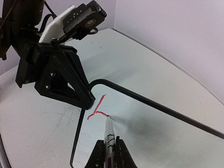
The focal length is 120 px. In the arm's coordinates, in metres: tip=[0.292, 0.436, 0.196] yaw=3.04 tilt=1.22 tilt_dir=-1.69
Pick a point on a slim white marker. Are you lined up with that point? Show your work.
Slim white marker: at (110, 134)
Spot straight below the gripper: (105, 164)
Gap right in the image: about -0.002 m
Gap up in the image: about 0.009 m
Image right, in the arm's axes = (cos(yaw), sin(yaw)) = (cos(3.04), sin(3.04)) = (-0.995, 0.101)
Image up, in the arm's axes = (-sin(yaw), cos(yaw)) = (-0.101, -0.995)
Move = gap right * image right + gap up * image up = -0.002 * (-0.995, 0.101) + 0.009 * (-0.101, -0.995) = (0.001, -0.009) m
Target = tip + move = (0.292, 0.436) + (0.001, -0.009) = (0.293, 0.427) m
Length of the move = sqrt(0.001^2 + (-0.009)^2) = 0.009 m
Lined up (within 0.02 m)? 0.009 < 0.02, so yes
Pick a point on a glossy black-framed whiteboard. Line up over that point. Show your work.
Glossy black-framed whiteboard: at (150, 129)
Spot straight below the gripper: (105, 164)
Gap right in the image: about 0.047 m
Gap up in the image: about 0.022 m
Image right, in the arm's axes = (cos(yaw), sin(yaw)) = (cos(3.04), sin(3.04)) = (-0.995, 0.101)
Image up, in the arm's axes = (-sin(yaw), cos(yaw)) = (-0.101, -0.995)
Move = gap right * image right + gap up * image up = 0.047 * (-0.995, 0.101) + 0.022 * (-0.101, -0.995) = (-0.049, -0.017) m
Target = tip + move = (0.292, 0.436) + (-0.049, -0.017) = (0.243, 0.419) m
Length of the move = sqrt((-0.049)^2 + (-0.017)^2) = 0.052 m
Lined up already (within 0.02 m)? 0.052 >= 0.02, so no
